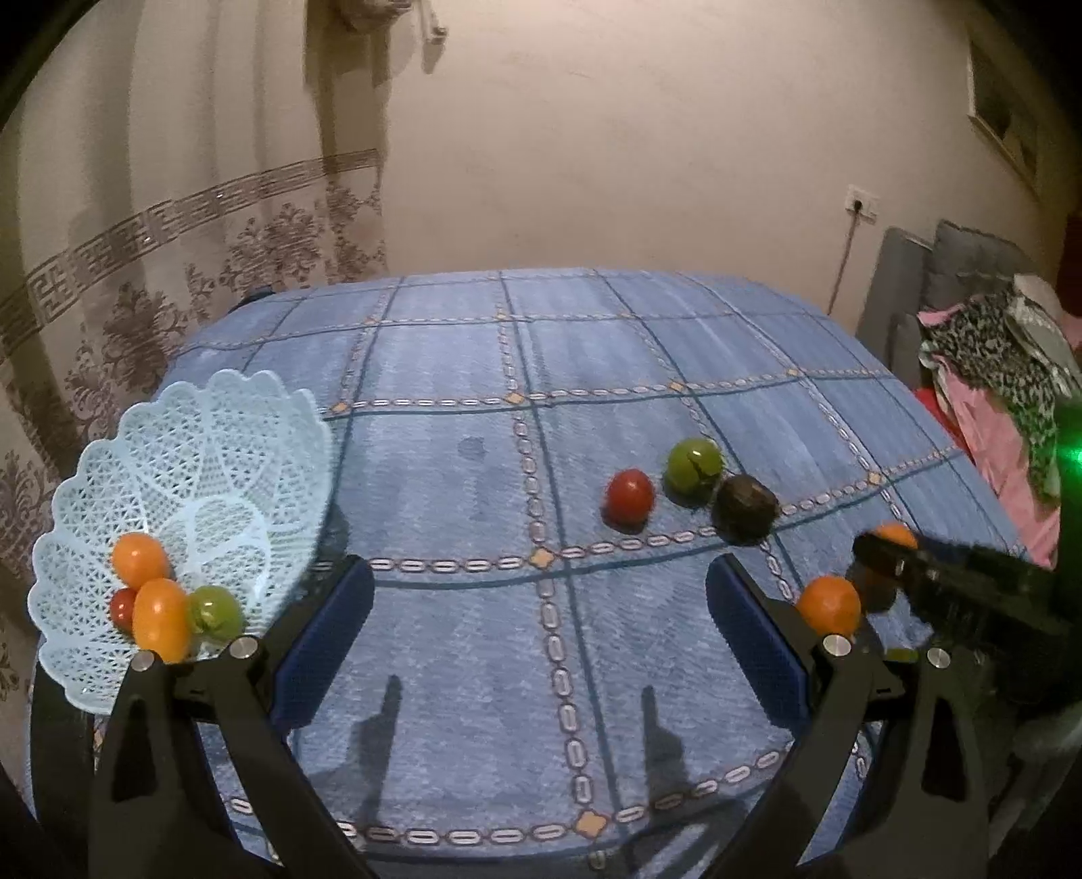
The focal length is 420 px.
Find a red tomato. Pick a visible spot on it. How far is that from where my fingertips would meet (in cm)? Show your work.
Where the fingertips would meet: at (536, 552), depth ≈ 13.1 cm
Red tomato: at (629, 499), depth ≈ 20.8 cm
Forward = object depth - fingertip depth = 20.8 - 13.1 = 7.7 cm
Right of the fingertips ≈ 4.7 cm
Down from the fingertips ≈ -0.6 cm
Distance = sqrt(forward^2 + right^2 + down^2) = sqrt(7.7^2 + 4.7^2 + (-0.6)^2) = 9.0 cm
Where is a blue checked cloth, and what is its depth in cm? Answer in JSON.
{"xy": [539, 703], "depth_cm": 14.8}
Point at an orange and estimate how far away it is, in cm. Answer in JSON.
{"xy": [828, 606], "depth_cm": 14.4}
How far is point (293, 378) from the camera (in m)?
0.300
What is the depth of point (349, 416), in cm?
27.1
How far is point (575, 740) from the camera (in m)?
0.136
